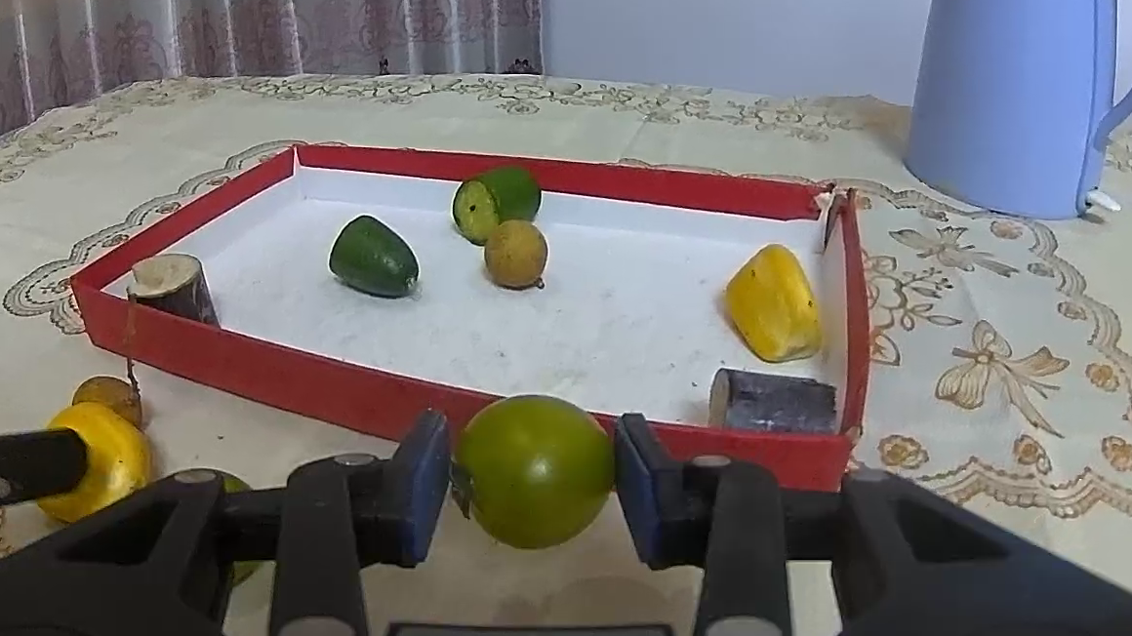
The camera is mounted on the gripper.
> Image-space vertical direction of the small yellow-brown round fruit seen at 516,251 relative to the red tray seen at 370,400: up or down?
up
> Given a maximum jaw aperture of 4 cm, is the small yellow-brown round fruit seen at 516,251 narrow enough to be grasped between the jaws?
yes
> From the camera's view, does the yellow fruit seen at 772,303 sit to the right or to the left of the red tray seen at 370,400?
right
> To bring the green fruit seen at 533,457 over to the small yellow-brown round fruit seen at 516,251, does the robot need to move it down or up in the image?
up
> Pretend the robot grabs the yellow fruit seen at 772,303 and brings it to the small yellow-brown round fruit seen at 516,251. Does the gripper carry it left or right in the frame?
left
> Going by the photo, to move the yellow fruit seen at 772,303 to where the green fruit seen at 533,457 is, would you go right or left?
left
